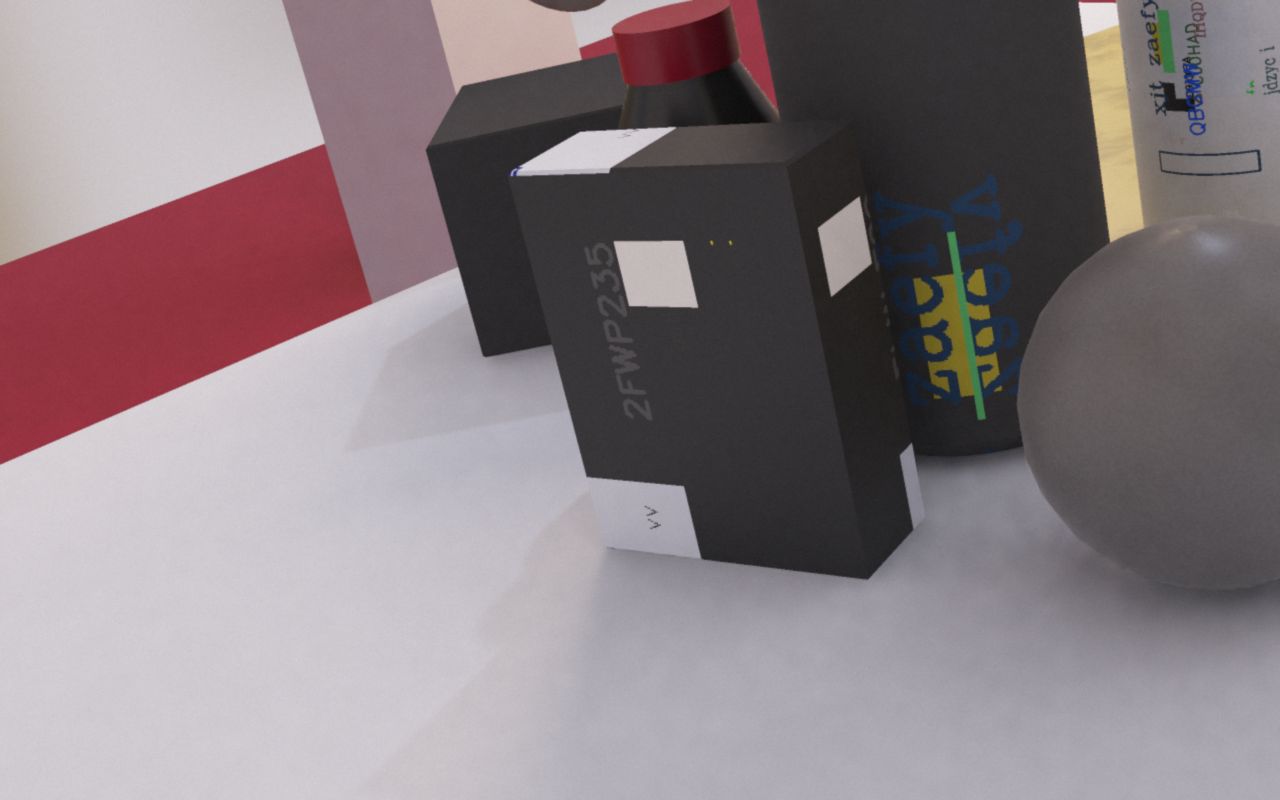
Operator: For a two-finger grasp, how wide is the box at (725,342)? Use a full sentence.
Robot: Measured across, the box at (725,342) comes to 0.076 metres.
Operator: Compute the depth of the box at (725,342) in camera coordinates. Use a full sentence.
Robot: Looking through the camera, the box at (725,342) is about 0.378 metres away.
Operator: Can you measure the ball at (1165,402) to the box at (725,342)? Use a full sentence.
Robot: Between the ball at (1165,402) and the box at (725,342), the distance is 0.098 metres.
